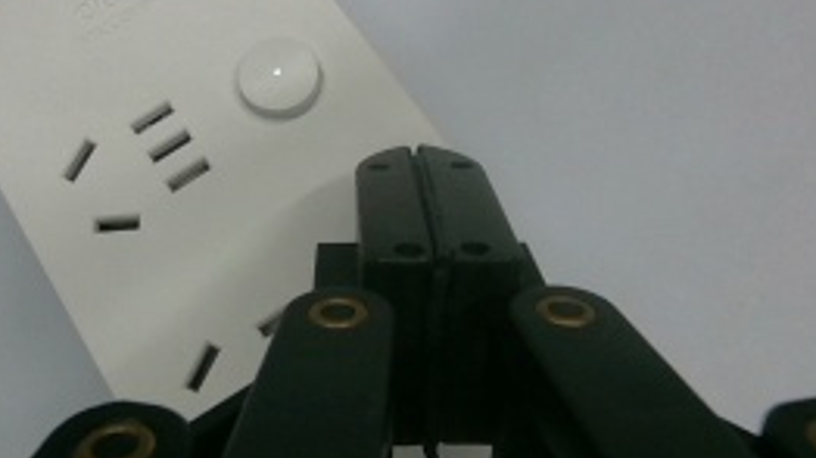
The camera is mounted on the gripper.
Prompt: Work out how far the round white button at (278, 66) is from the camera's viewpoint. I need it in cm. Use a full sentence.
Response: The camera sees the round white button at (278, 66) at a depth of 11.9 cm.

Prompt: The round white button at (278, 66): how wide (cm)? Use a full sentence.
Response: The span of the round white button at (278, 66) from edge to edge is 1.4 cm.

